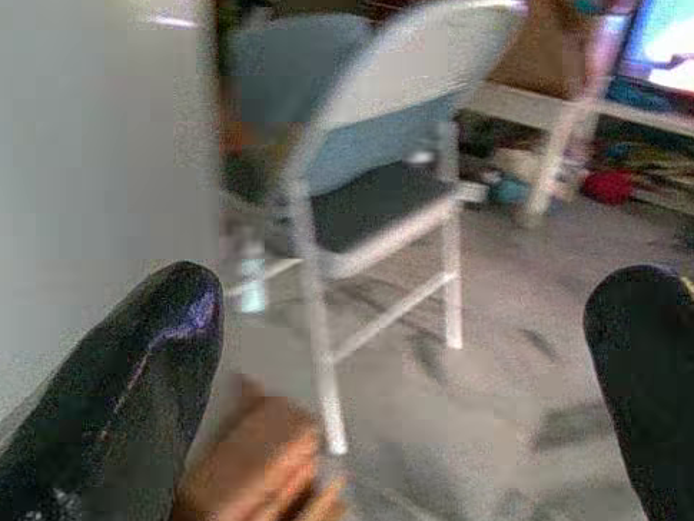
If you measured from the camera, how much farther would the spot at (271, 412) be than the spot at (593, 327)?
(a) 39cm (b) 281cm (c) 146cm (d) 75cm
-> (d)
Please give distance of the spot at (60, 202) from the spot at (212, 298).
(a) 41cm (b) 66cm
-> (a)
Find the real distance, not the image one, between the spot at (342, 444) and the spot at (271, 412).
(a) 23cm (b) 5cm (c) 2cm (d) 11cm
-> (a)
depth of the spot at (342, 444)
(a) 63cm (b) 103cm
-> (b)
What's the depth to the spot at (212, 298)?
(a) 9cm (b) 4cm (c) 2cm (d) 6cm
-> (a)
Please report the distance between the lens and the spot at (60, 202).
(a) 217cm (b) 99cm (c) 45cm
-> (c)
Which lies at a shorter distance from the camera: the spot at (554, 513) or the spot at (203, 332)?
(a) the spot at (554, 513) (b) the spot at (203, 332)
-> (b)
